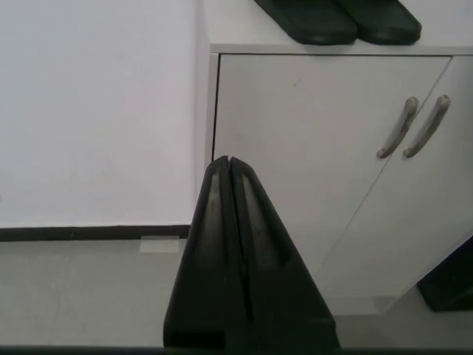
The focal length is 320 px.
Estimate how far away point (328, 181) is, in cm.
43.2
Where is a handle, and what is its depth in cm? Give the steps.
Pixel: (443, 102)
Endpoints: (409, 157), (448, 97)
Size in the image = √((448 − 409)² + (157 − 97)²) = 72 px
Real size ≈ 8.2 cm
Depth = focal length × real size / size in the image = 320 × 8.2 / 72 = 36.4 cm
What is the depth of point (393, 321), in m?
0.845
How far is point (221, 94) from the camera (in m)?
0.317
